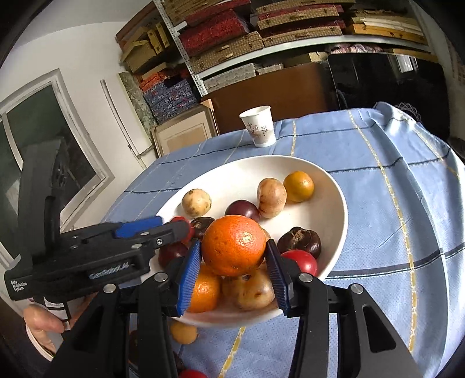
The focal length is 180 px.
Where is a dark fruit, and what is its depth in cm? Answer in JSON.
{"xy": [244, 208], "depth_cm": 19.6}
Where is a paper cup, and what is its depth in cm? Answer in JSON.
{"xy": [257, 120], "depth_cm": 35.8}
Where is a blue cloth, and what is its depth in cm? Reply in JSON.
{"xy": [365, 147], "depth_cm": 25.5}
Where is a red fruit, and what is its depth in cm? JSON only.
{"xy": [305, 261], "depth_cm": 11.3}
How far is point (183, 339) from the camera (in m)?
0.12
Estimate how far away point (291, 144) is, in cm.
36.4
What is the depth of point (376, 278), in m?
0.11
